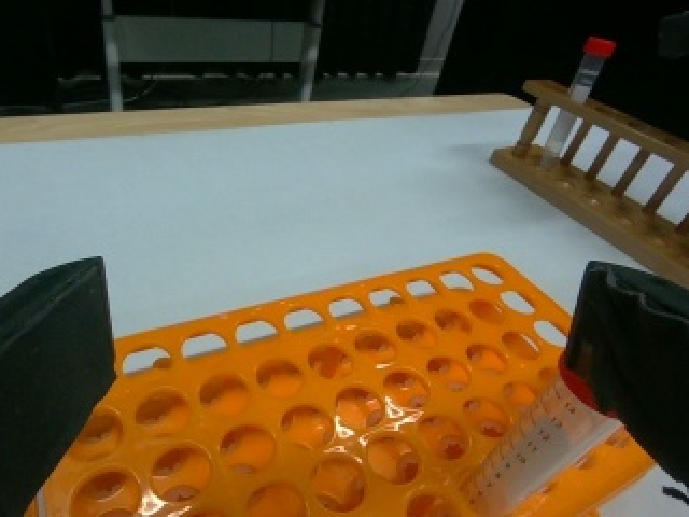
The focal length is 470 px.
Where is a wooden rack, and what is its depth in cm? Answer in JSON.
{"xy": [685, 259], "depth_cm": 36.2}
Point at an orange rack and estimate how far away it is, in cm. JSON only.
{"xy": [321, 403], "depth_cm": 17.4}
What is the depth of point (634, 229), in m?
0.387
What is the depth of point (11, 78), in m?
1.557
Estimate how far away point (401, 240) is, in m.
0.352
